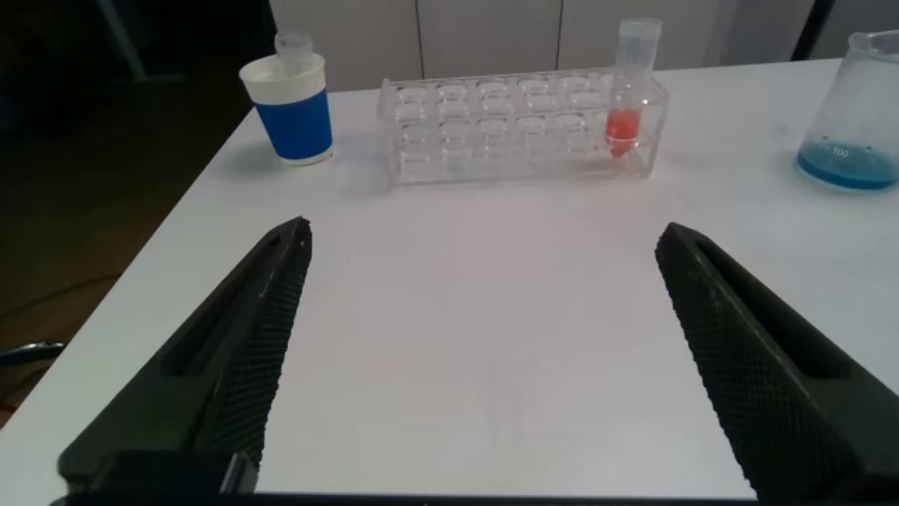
In camera coordinates, the cup at (288,97) has a depth of four hundred eight millimetres.
Measured across, the cup at (288,97) comes to sixty-three millimetres.
Based on the photo, the length of the cup at (288,97) is estimated at ninety-six millimetres.
